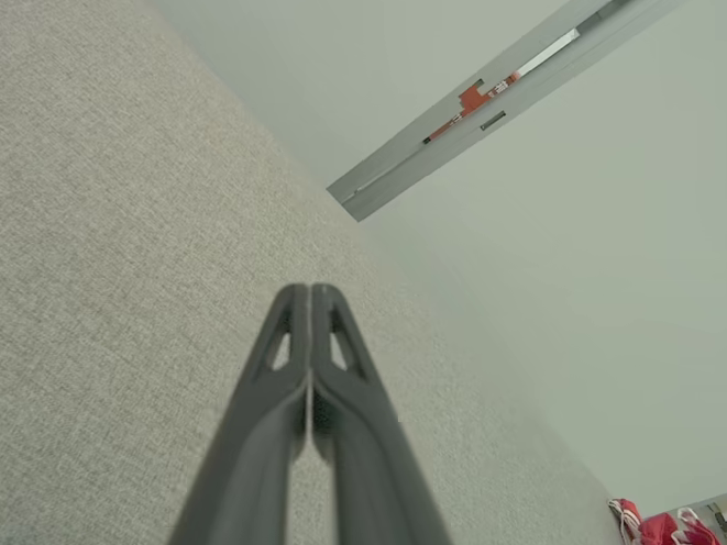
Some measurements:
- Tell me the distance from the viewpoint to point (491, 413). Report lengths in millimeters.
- 479 millimeters.
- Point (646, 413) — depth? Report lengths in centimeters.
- 103.4 centimeters.
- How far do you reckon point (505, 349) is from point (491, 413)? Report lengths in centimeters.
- 50.1 centimeters.
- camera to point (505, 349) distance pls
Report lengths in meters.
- 0.962 meters.
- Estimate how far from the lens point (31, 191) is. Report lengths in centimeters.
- 20.5 centimeters.
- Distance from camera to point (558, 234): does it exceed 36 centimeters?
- Yes.
